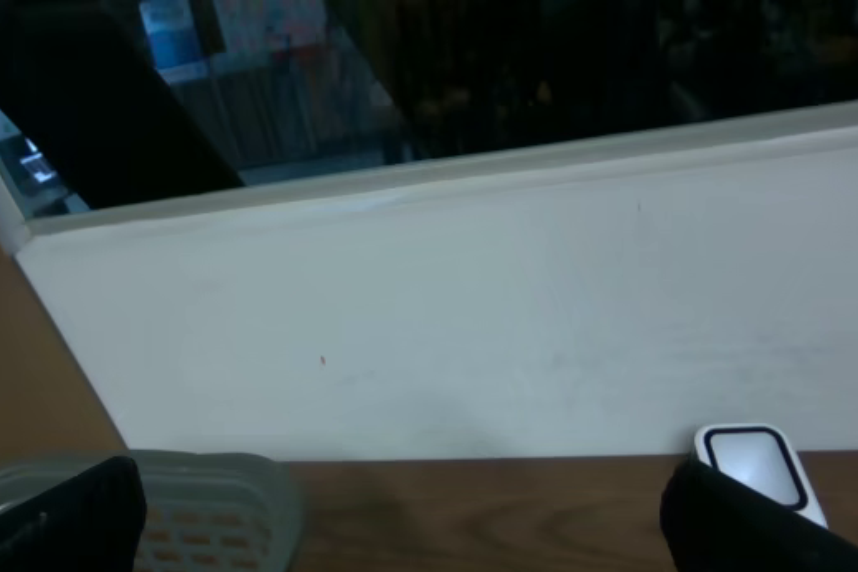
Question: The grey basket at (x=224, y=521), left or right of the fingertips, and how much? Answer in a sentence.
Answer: In the left-right direction, the grey basket is displaced from the claw by 12.5 cm to the left.

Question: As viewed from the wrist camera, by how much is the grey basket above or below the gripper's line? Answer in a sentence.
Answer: For the arm to point straight at the grey basket, its up/down shift in the gripper's own frame is 23.9 cm down.

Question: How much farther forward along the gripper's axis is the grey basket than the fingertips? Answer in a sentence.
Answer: In the gripper's forward direction, the gap from the tips to the grey basket measures 20.1 cm.

